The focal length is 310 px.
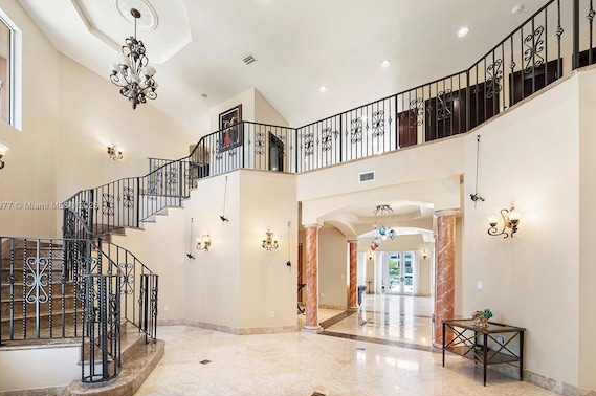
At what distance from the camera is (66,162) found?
320 inches

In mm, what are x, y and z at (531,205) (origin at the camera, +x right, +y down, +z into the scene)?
(3226, 113, 4282)

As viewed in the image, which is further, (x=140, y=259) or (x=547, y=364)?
(x=140, y=259)

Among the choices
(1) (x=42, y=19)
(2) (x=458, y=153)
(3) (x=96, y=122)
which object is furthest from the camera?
(3) (x=96, y=122)

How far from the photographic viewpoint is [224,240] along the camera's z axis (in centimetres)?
737

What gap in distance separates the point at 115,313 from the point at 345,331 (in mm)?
5274

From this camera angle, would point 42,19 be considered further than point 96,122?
No

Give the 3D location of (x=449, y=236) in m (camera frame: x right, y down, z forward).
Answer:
(2.85, 0.72, 5.82)

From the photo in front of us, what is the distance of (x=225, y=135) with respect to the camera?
9.26 metres

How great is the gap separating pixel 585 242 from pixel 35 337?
6.68 meters

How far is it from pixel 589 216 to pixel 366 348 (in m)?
4.10

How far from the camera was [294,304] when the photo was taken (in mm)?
7374

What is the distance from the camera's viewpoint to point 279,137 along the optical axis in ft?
31.3

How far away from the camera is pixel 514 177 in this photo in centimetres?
457

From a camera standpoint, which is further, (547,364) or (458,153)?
(458,153)

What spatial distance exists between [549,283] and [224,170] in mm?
7683

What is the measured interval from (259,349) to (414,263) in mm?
12292

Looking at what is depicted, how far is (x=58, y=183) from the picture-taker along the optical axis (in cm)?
786

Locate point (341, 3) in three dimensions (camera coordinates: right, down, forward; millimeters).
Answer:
(803, -3533, 5773)

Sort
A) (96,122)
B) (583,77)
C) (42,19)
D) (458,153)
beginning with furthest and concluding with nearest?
(96,122) > (42,19) > (458,153) > (583,77)

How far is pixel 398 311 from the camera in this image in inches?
423

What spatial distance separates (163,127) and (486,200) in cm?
973

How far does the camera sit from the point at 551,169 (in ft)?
13.3
